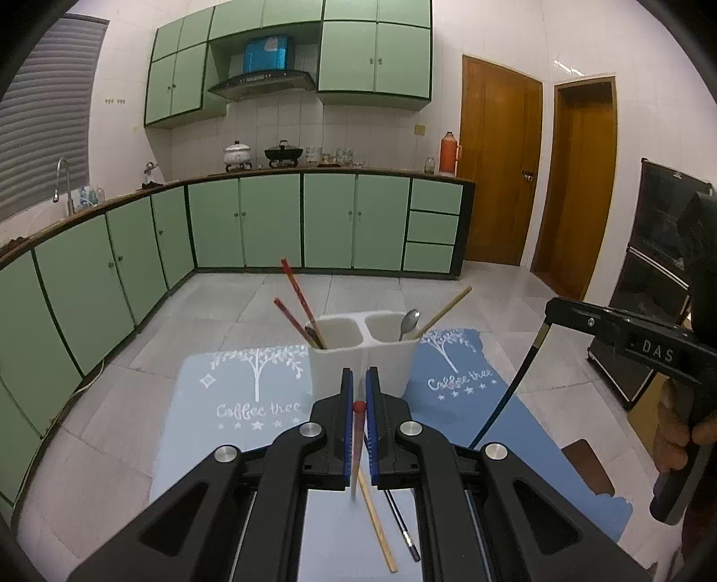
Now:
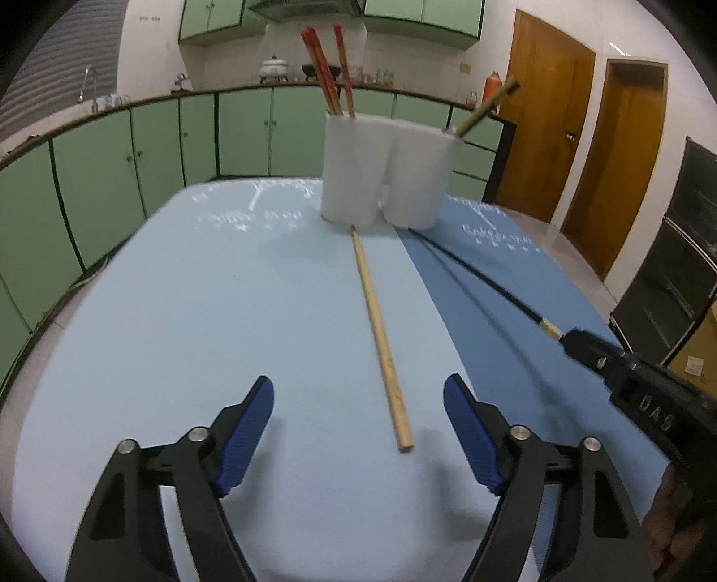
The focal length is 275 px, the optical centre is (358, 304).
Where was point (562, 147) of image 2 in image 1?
[522, 186]
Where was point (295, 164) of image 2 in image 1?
[269, 253]
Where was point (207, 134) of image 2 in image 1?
[181, 229]
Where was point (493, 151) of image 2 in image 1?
[456, 215]
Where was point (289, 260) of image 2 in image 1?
hidden
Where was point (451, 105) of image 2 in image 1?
[411, 177]
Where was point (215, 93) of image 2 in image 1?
[184, 185]
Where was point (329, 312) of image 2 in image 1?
[340, 502]
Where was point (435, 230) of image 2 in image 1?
[405, 397]
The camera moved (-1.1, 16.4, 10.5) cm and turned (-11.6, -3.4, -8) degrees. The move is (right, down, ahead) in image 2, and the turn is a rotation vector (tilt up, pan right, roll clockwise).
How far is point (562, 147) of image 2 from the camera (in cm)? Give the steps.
Same point in image 1: (522, 186)
Lens distortion: too large to triangulate
Depth ≈ 169.3 cm
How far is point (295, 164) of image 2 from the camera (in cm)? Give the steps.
Same point in image 1: (269, 253)
Lens distortion: too large to triangulate
Depth ≈ 175.3 cm
